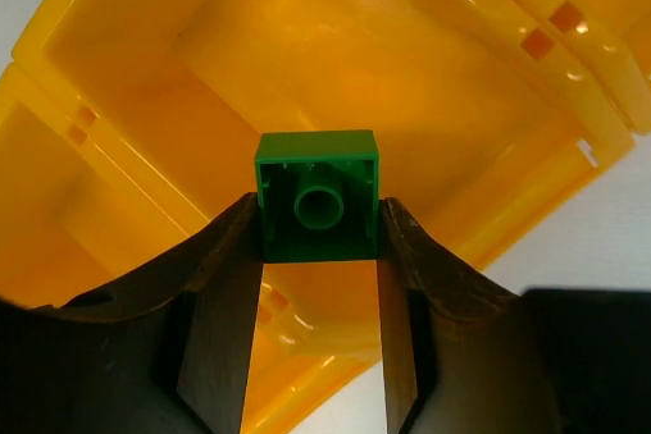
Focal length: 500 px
Question: What is the Euclidean distance from the gripper fingertips to the green brick (millimeters)?
Answer: 19

